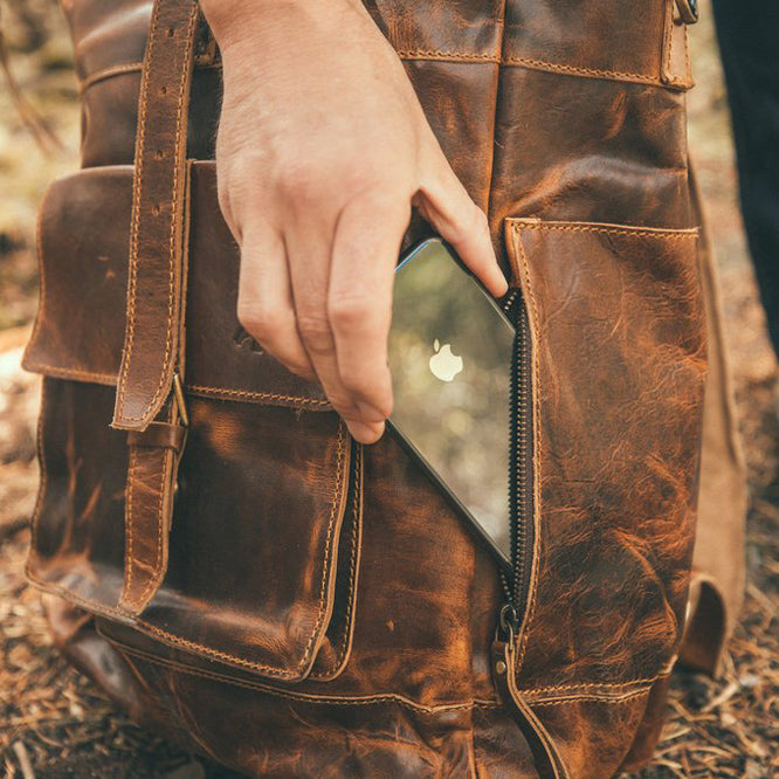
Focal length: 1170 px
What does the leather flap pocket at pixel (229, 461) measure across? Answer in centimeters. Around 14.8 cm
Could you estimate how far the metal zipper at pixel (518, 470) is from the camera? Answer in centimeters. Around 52.8 cm
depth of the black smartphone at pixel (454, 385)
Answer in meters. Around 0.525 m
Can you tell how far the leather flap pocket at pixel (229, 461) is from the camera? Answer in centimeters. Around 55.2 cm
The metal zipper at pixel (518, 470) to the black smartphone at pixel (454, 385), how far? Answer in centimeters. Around 4.9 cm
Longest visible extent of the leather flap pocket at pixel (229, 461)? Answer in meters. Around 0.260 m
